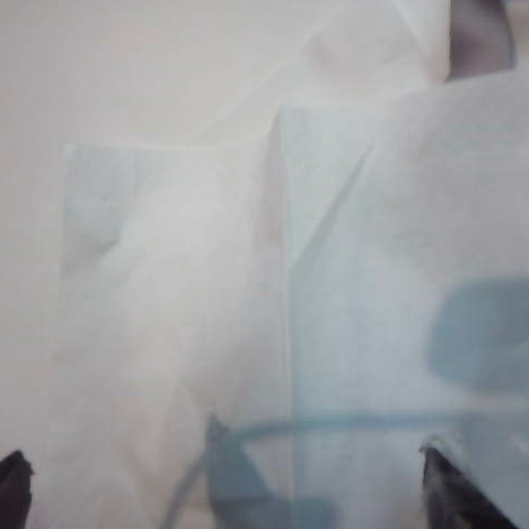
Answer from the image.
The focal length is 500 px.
Would the left arm have the shorter reach to the ID card near (511, 332), if arms stood at the photo's left and right edges? Format: JSON Answer: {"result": "no"}
After a quarter turn to the left, which edge would the ID card near (511, 332) be closer to, the top or bottom? Format: JSON Answer: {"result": "top"}
